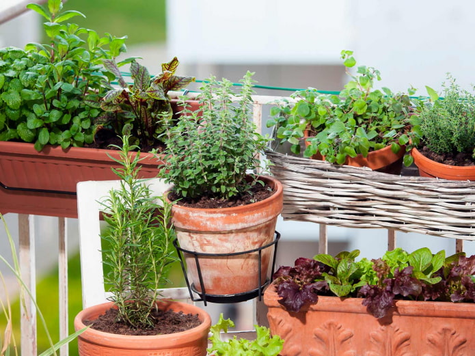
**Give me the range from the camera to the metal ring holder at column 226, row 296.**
1.46 m

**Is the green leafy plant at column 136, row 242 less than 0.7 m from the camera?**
no

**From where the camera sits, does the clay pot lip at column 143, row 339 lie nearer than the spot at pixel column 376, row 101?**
yes

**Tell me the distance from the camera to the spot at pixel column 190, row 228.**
1.40 m

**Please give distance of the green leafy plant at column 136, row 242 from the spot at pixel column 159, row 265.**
0.06 m

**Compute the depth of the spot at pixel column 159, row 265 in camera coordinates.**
1.38 m

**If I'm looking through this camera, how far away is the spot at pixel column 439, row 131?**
1.48 m

